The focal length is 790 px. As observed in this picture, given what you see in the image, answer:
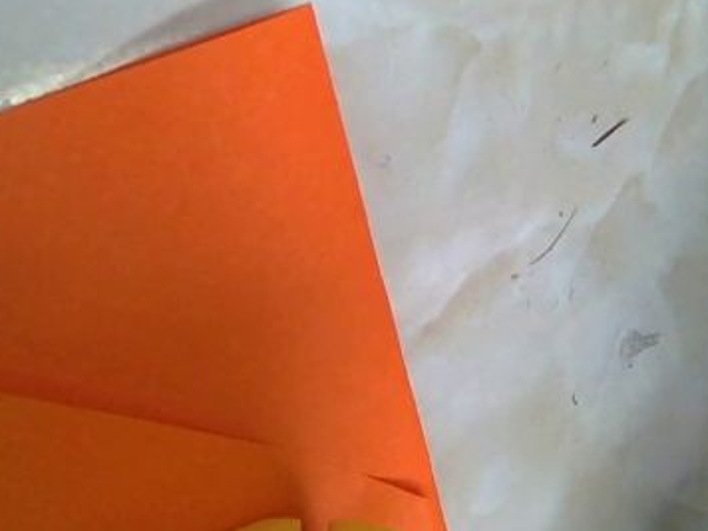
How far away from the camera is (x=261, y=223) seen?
8.2 centimetres

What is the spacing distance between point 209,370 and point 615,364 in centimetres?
8.5

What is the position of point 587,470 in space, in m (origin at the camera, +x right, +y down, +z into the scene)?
(0.041, 0.036, 0.139)

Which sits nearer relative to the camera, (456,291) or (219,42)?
(219,42)

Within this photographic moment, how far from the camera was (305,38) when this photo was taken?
82 mm

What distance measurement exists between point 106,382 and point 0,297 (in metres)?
0.01

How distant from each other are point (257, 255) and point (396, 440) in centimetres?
3.5

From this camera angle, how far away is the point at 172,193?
0.07 meters

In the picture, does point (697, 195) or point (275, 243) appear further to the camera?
point (697, 195)

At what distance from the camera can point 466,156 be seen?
105 mm

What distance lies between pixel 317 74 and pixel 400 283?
2.9 centimetres

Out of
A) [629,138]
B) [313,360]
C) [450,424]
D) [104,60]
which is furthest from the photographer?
[629,138]

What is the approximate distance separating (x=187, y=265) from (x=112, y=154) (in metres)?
0.01

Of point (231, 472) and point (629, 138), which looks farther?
point (629, 138)

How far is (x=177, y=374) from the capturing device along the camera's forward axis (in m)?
0.08

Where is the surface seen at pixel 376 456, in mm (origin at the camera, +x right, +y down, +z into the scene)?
(3, 24, 100)

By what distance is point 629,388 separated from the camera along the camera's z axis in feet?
0.47

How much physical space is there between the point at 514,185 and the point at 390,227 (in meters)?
0.03

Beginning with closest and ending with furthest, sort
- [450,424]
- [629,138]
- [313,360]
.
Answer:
[313,360], [450,424], [629,138]

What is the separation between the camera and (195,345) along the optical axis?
8.0cm

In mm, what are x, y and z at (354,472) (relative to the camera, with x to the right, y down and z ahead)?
(0, 26, 98)

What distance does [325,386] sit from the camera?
9.2 centimetres

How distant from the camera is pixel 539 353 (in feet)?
0.41
